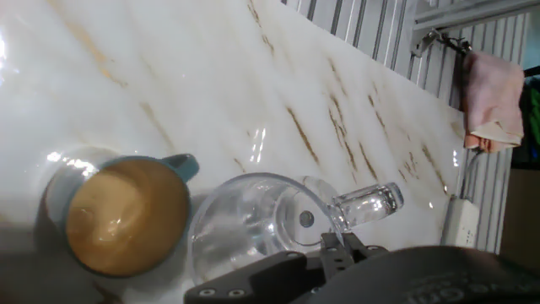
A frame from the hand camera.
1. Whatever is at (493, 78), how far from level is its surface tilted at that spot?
11 degrees.
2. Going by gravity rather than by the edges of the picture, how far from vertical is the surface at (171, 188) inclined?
2 degrees.
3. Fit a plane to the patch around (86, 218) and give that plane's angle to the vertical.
85 degrees.
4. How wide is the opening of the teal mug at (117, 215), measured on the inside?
8 cm.
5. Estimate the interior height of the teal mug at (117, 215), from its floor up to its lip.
10 cm.
